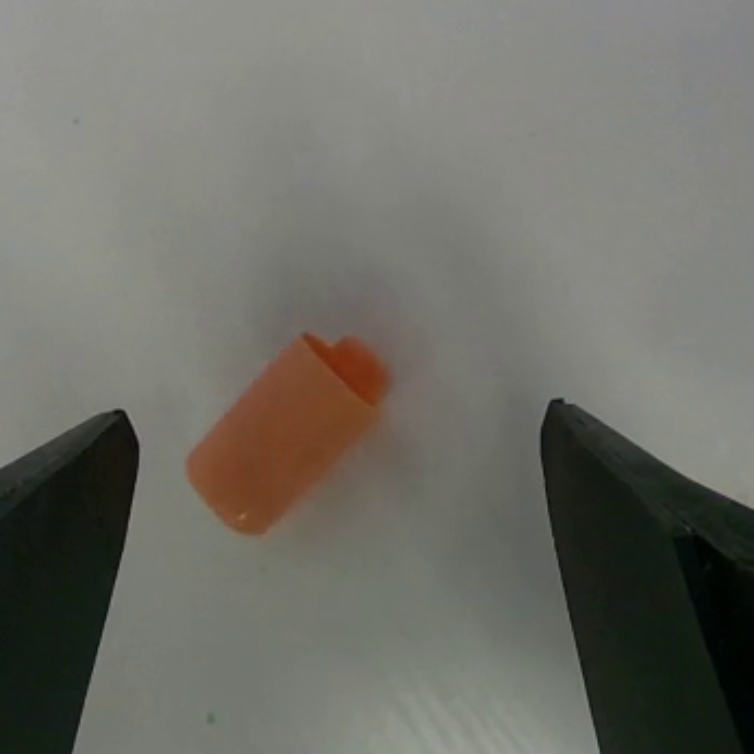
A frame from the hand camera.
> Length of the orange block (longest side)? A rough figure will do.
2 in.
